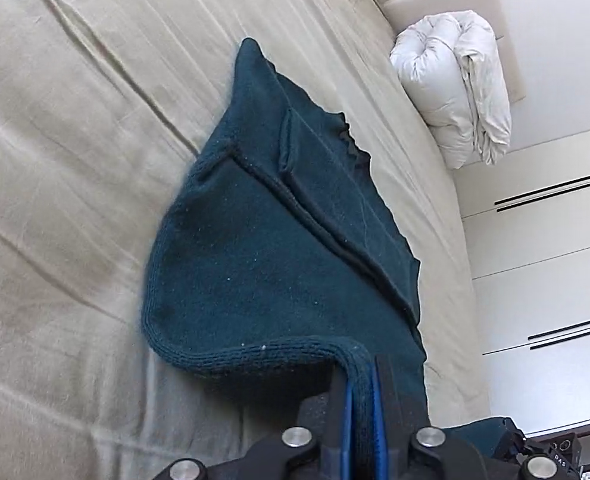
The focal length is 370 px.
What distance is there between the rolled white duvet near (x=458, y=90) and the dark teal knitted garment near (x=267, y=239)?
Roughly 1345 mm.
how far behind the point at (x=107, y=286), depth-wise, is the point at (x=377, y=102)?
Roughly 675 mm.
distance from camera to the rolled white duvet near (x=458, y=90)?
Roughly 1302 mm.
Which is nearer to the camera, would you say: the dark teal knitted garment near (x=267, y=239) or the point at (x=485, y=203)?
The dark teal knitted garment near (x=267, y=239).
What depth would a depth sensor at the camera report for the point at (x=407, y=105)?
Roughly 1254 mm.
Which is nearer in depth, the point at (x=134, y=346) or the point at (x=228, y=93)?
The point at (x=134, y=346).
